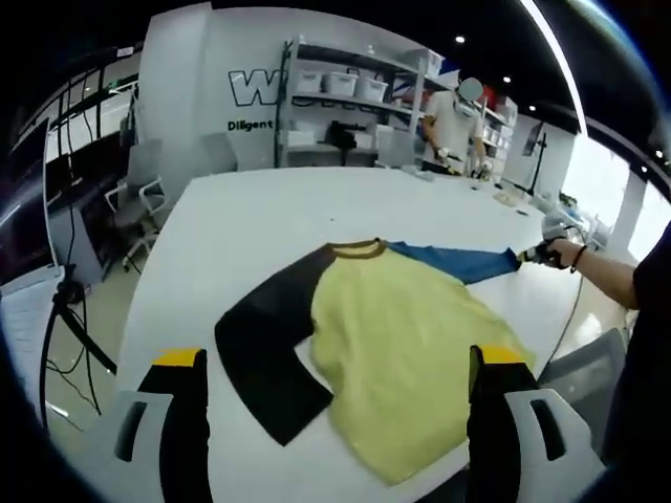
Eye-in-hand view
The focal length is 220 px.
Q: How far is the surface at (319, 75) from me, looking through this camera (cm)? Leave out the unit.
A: 164
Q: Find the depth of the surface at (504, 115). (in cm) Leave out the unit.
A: 289
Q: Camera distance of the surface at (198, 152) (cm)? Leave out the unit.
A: 183
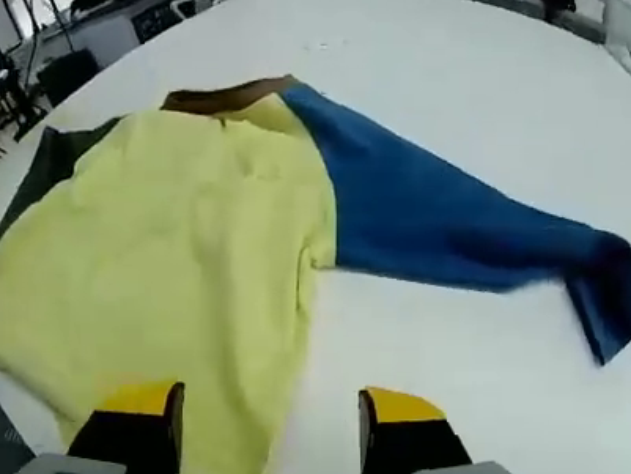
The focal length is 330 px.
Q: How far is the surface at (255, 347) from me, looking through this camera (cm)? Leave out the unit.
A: 18
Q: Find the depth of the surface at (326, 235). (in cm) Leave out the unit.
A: 22
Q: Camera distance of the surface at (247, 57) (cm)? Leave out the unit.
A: 45
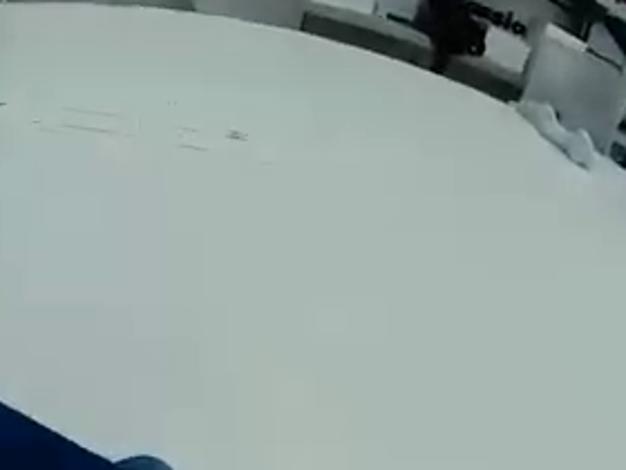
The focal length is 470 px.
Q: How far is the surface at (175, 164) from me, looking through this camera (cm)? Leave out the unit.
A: 33
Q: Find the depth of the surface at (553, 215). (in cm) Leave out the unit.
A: 48
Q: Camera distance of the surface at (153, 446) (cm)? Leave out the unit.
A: 16
